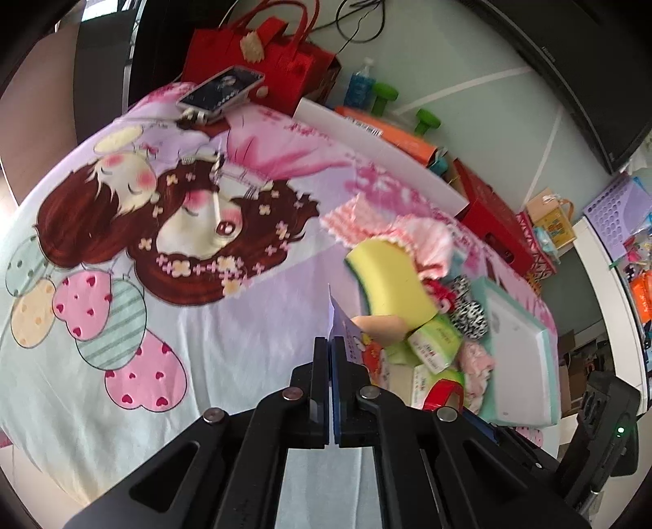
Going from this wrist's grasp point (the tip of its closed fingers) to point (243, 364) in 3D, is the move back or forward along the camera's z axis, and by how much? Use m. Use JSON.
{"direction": "forward", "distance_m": 0.040}

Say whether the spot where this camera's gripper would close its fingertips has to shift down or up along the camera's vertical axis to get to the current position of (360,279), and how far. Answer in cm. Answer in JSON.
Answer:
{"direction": "up", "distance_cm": 3.6}

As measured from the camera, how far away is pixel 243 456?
0.161 ft

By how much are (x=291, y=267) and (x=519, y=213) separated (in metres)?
0.91

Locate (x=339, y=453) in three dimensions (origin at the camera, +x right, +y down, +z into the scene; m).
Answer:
(0.012, 0.137, 0.163)

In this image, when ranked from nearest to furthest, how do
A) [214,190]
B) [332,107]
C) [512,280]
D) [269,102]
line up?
1. [214,190]
2. [269,102]
3. [512,280]
4. [332,107]

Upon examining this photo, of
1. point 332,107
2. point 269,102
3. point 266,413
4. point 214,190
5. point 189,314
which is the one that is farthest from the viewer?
point 332,107

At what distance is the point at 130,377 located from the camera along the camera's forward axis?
0.13 metres

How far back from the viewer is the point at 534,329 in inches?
15.96

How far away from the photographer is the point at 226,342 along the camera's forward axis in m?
0.17

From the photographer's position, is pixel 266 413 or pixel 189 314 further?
pixel 189 314

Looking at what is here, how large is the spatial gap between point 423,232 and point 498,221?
0.42 meters

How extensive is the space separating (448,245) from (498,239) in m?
0.43

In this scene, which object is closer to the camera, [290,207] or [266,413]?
[266,413]

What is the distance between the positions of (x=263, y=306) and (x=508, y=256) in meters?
0.69

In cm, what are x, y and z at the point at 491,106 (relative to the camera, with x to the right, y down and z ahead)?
(48.8, -51.2, 47.7)

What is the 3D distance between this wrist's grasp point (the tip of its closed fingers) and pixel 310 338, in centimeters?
7.4

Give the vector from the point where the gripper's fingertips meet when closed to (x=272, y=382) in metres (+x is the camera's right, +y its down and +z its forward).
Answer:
(-0.039, 0.041, 0.042)

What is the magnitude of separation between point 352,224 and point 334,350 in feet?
0.66

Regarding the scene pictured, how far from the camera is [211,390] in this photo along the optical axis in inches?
5.95

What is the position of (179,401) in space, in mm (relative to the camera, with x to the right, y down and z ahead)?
(-100, 84, 137)

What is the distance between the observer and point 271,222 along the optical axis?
0.801 ft

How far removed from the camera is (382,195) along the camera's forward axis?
14.31 inches

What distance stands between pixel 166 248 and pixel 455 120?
0.78 meters

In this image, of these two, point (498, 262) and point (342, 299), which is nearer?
point (342, 299)

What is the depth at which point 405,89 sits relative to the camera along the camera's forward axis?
53.2 centimetres

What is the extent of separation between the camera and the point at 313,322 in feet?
0.69
